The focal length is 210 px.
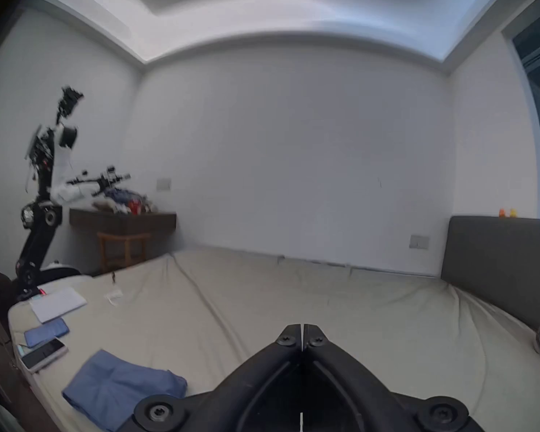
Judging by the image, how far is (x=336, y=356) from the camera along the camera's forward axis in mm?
68

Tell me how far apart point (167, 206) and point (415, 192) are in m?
2.046

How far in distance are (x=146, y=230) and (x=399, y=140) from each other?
1992mm

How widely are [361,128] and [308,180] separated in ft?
1.892

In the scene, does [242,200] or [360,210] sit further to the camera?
[242,200]

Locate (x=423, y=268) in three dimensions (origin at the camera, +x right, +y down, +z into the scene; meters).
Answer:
(1.164, 0.387, 1.247)

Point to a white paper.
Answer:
(58,303)

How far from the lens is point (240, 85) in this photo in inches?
62.39

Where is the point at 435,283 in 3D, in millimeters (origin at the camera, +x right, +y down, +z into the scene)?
(1089, 434, 1012)

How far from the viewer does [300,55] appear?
147.1cm

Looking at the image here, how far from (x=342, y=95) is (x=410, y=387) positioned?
5.793 ft

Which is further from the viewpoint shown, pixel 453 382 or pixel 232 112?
pixel 232 112

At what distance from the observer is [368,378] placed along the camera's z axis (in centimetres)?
5.1

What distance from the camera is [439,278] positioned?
1.142 meters

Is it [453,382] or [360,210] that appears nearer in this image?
[453,382]

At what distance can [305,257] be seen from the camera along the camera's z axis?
146.6 centimetres

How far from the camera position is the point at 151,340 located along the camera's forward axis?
0.422 m

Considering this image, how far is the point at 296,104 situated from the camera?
58.17 inches
